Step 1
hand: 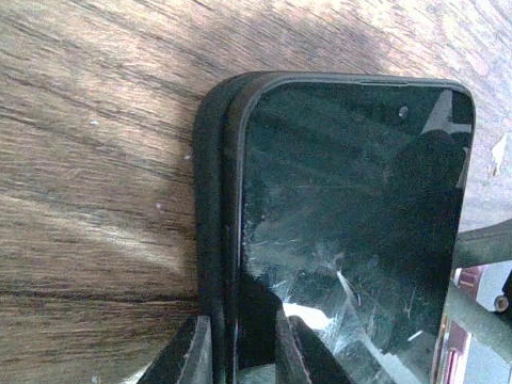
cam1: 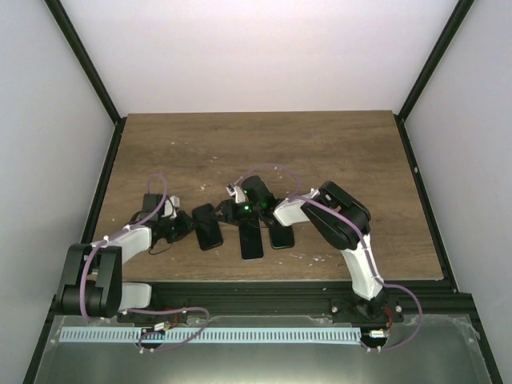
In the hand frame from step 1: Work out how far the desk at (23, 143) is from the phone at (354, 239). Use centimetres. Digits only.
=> 7.3
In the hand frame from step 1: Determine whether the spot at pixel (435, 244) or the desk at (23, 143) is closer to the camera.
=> desk at (23, 143)
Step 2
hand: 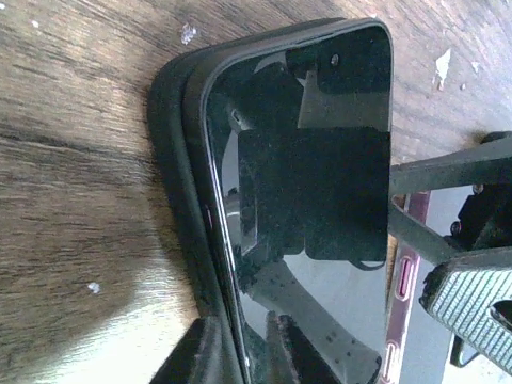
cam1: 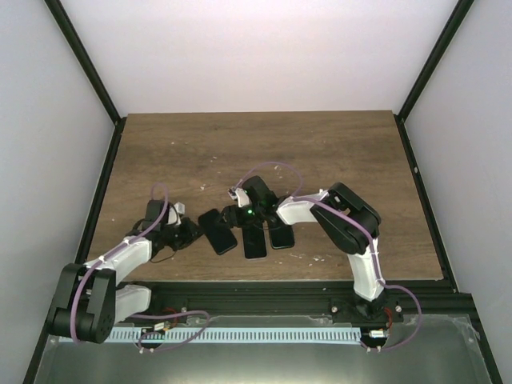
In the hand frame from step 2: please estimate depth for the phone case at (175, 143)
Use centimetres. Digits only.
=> 8.7
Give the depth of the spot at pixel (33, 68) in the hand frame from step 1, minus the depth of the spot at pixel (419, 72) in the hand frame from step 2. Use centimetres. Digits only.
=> -11.4
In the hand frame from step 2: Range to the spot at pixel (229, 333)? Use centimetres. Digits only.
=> 10.6
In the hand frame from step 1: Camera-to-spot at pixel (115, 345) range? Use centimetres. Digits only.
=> 8.8
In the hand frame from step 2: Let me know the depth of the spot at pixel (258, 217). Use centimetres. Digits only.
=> 10.3
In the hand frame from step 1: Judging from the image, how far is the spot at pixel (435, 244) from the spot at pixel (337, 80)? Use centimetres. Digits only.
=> 5.9
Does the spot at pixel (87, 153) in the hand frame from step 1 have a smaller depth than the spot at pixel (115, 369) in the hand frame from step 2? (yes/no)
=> yes
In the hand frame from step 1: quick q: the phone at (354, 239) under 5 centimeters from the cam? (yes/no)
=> no
